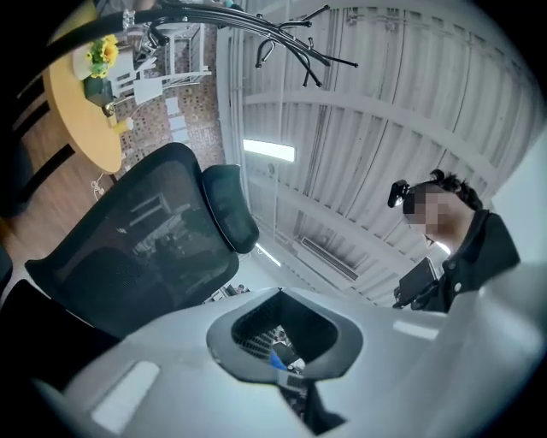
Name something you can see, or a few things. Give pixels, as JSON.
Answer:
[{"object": "backrest", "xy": [141, 235]}]

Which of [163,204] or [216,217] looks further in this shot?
[216,217]

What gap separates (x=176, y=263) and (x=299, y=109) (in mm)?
2115

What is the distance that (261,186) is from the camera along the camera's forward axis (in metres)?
2.572

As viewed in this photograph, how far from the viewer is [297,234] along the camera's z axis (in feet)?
9.502

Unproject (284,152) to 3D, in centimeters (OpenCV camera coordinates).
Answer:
(11.4, -83.6, 149.0)

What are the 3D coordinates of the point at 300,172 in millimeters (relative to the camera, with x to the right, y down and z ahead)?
(425, -798, 2062)

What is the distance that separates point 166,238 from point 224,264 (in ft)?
0.781

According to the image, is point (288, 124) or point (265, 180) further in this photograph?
point (265, 180)

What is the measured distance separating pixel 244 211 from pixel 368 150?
163.4 centimetres

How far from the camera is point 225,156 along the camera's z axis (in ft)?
7.616

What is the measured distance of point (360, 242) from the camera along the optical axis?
175.3 centimetres

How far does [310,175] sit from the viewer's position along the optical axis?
199.2 cm

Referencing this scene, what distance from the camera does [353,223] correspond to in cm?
184.3

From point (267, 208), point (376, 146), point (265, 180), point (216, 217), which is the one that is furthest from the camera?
point (267, 208)

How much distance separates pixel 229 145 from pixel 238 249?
2469 mm

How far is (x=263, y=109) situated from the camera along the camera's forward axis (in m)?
1.705

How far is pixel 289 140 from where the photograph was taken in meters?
1.860
